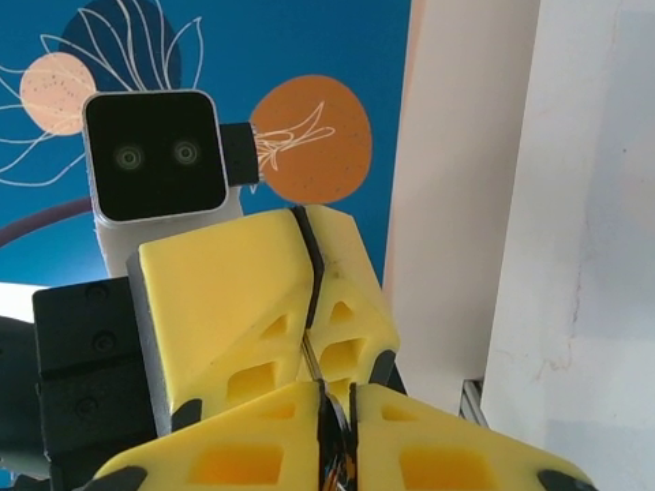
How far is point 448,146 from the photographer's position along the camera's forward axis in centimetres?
66.7

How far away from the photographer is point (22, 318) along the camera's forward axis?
0.751 meters

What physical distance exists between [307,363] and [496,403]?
1.801 ft

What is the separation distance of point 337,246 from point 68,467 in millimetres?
98

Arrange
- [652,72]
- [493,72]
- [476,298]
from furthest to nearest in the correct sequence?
[476,298] → [493,72] → [652,72]

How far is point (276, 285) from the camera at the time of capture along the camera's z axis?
9.4cm

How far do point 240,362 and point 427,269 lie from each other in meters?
0.626

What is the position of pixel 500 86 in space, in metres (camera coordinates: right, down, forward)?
(0.213, -0.196, 0.645)

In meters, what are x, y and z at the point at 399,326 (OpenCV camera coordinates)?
(0.097, 0.109, 0.728)

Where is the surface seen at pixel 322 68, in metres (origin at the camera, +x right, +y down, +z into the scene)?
(-0.006, -0.220, 0.655)

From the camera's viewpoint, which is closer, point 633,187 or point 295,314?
point 295,314

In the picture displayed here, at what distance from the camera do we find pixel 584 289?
1.330 feet

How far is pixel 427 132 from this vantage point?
66.5 cm

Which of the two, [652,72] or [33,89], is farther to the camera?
[33,89]

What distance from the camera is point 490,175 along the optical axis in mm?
671

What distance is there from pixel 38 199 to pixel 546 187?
2.062ft

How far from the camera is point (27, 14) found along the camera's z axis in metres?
0.657

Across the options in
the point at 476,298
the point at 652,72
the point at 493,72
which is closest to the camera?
the point at 652,72

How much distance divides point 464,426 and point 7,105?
30.59 inches

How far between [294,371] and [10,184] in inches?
29.08

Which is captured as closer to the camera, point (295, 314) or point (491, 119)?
point (295, 314)

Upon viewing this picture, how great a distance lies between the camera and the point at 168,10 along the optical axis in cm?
64.7

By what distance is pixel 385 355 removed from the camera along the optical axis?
0.391 ft
